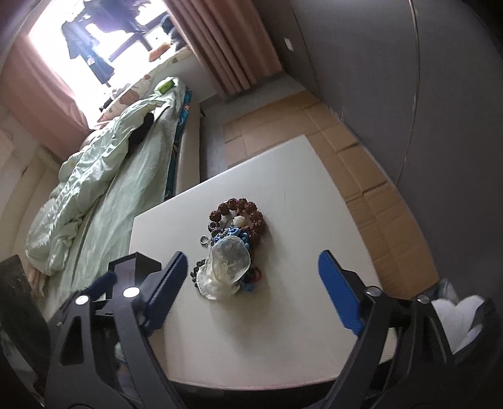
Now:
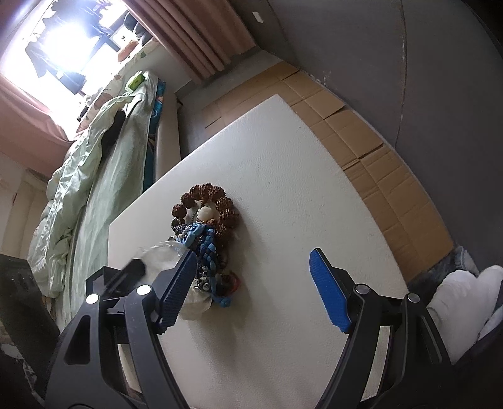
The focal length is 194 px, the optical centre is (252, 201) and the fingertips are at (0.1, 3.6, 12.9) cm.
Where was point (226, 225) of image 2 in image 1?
[257, 231]
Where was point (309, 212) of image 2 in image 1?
[318, 232]
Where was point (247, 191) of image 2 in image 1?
[274, 208]
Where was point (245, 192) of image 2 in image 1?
[272, 209]
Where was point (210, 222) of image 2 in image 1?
[245, 228]
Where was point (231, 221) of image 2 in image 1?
[260, 229]
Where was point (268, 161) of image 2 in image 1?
[292, 188]
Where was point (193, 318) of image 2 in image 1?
[223, 298]
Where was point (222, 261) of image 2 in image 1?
[251, 257]
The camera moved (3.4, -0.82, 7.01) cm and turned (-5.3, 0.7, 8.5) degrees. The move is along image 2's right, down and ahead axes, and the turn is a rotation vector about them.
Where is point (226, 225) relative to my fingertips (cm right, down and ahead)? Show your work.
Match in image 1: (257, 231)
Lens distortion: small
Corrected for the turn = (257, 231) rotated by (5.3, -0.7, -8.5) degrees = (258, 212)
Disparity in x = 258 - 226 = 32 px
Pixels from centre = 258 - 252 = 6 px
Depth = (focal length * move right - pixels from centre * move ahead) / disparity = (194 * 3.4 - 6 * 7.01) / 32 = (659.6 - 42.06) / 32 = 617.54 / 32 = 19.3 cm
Right of the camera = (x - centre x) * depth / focal length = (226 - 252) * 19.3 / 194 = -2.6 cm
Down from the camera = (y - centre y) * depth / focal length = (225 - 201) * 19.3 / 194 = 2.4 cm
From the fingertips = (right, down, depth) - fingertips = (-2.6, 2.4, 19.3) - (0.1, 3.6, 12.9) = (-2.7, -1.2, 6.4) cm
Between the fingers? no
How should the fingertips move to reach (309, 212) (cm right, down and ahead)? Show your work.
Match in image 1: (318, 232)
Lens distortion: too large to triangulate
Depth ~ 16.9 cm
Right of the camera = (x - centre x) * depth / focal length = (309 - 252) * 16.9 / 194 = 5.0 cm
Down from the camera = (y - centre y) * depth / focal length = (212 - 201) * 16.9 / 194 = 1.0 cm
From the fingertips = (right, down, depth) - fingertips = (5.0, 1.0, 16.9) - (0.1, 3.6, 12.9) = (4.9, -2.6, 4.0) cm
Between the fingers? no
